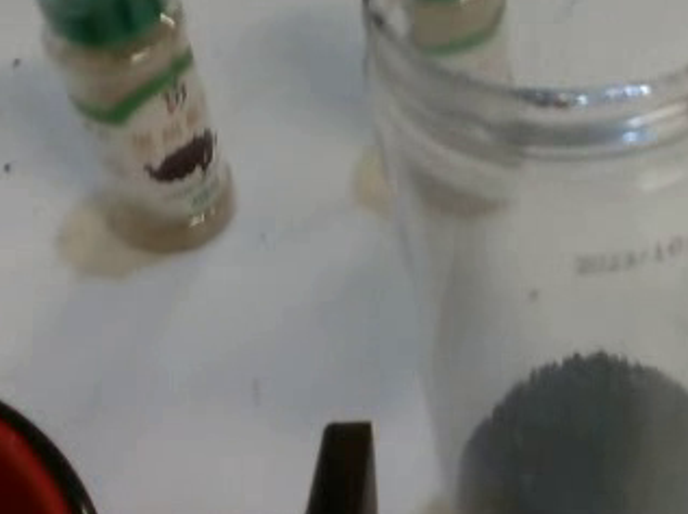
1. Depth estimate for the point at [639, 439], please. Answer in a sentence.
In this image, the depth of the point at [639, 439] is roughly 22.8 cm.
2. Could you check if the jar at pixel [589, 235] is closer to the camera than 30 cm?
yes
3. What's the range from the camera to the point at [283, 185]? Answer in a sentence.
The range from the camera to the point at [283, 185] is 40.6 cm.
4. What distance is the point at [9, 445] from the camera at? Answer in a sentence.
The camera sees the point at [9, 445] at a depth of 28.8 cm.
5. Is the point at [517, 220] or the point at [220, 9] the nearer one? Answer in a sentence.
Of the point at [517, 220] and the point at [220, 9], the camera is closer to the point at [517, 220].
